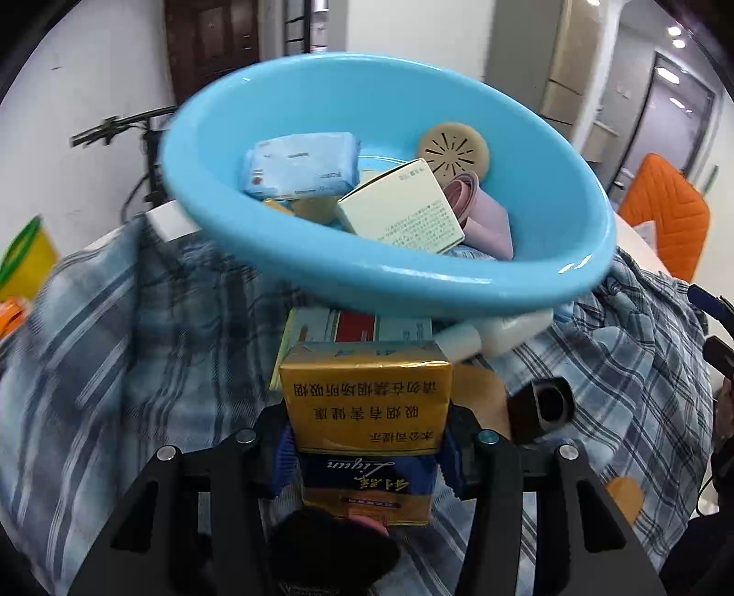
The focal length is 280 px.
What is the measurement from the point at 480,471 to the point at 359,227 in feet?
0.43

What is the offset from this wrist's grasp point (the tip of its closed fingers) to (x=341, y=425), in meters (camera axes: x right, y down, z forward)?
(-0.008, 0.002, -0.048)

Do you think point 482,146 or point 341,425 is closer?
point 341,425

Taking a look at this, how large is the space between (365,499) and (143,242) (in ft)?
0.64

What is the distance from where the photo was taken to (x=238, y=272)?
0.22 meters

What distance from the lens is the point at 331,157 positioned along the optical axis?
0.537 ft

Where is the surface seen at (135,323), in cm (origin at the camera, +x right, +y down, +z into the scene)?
(-15.3, 1.0, 14.0)

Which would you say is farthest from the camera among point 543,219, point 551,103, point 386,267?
point 551,103

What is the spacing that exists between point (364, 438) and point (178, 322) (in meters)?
0.17

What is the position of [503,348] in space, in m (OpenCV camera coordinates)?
(0.087, 0.025, 0.163)

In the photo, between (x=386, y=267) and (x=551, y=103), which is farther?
(x=551, y=103)

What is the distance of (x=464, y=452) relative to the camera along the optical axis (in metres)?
0.07

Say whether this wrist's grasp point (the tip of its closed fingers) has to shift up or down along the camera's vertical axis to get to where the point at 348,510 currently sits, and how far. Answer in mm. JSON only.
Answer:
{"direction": "down", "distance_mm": 47}

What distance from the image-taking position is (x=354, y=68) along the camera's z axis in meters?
0.21

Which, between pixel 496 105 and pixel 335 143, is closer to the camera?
pixel 335 143

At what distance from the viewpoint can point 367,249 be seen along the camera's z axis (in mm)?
75

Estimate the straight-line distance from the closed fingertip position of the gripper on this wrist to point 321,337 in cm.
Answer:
4.4

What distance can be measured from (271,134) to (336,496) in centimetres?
25.9

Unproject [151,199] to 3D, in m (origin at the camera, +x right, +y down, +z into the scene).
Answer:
(-0.655, -0.335, 0.622)

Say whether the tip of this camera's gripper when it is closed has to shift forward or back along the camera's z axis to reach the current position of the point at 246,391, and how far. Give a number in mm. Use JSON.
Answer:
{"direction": "forward", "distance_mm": 20}

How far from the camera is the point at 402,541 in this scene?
110mm

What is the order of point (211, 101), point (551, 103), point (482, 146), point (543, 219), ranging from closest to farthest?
point (211, 101)
point (543, 219)
point (482, 146)
point (551, 103)

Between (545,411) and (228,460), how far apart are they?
6.24 inches

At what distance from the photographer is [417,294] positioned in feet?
0.24

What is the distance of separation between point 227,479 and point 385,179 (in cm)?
15.3

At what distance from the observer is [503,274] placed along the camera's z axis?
78 mm

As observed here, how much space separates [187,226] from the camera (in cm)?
26.2
